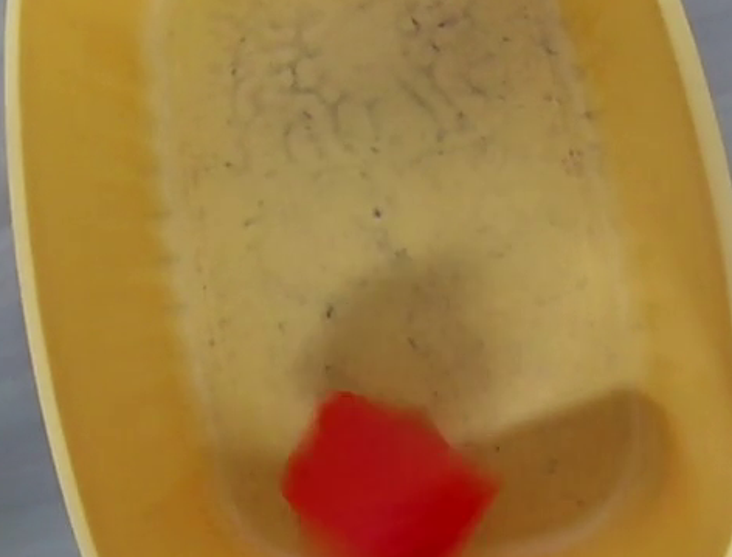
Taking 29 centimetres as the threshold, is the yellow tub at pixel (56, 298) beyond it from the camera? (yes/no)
No
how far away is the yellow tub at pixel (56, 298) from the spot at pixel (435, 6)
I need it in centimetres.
Approx. 13.5 centimetres
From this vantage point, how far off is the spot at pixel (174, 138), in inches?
Approx. 7.9 inches
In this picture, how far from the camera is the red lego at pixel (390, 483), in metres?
Approx. 0.165 metres
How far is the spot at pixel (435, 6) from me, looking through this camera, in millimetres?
Approx. 186 millimetres
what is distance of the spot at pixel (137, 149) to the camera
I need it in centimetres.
Approx. 19.4 centimetres
